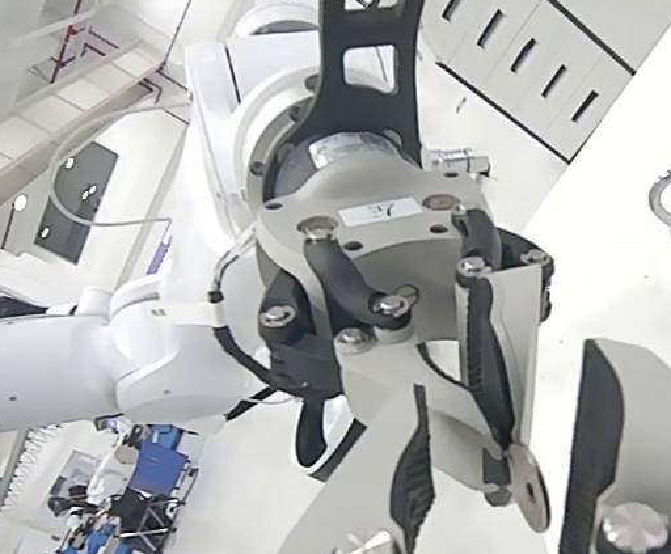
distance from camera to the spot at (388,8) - 0.217m
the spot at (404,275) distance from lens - 0.190m
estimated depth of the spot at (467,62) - 2.194m
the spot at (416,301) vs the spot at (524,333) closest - the spot at (524,333)
